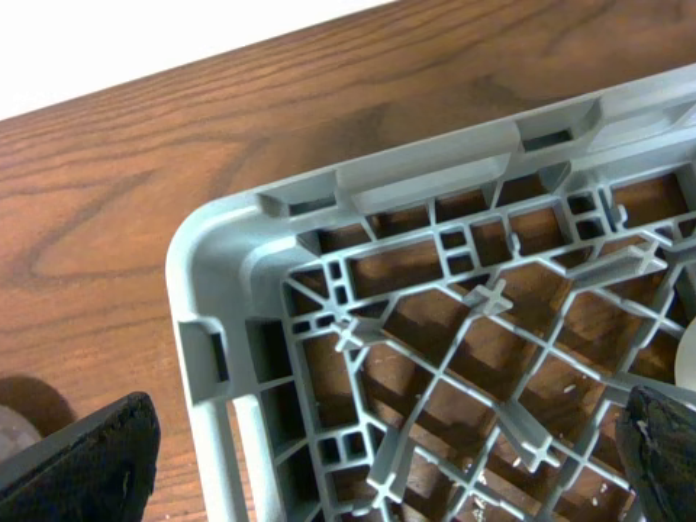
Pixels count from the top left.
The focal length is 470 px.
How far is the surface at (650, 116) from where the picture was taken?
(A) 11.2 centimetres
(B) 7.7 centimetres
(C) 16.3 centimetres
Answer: C
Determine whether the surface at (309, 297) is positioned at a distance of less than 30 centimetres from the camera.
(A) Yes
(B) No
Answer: A
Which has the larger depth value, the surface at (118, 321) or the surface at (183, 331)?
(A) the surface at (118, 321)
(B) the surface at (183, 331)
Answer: A
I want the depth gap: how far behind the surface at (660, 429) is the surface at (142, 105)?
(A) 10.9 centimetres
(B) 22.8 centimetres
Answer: B
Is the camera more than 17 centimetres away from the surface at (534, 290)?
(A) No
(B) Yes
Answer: B
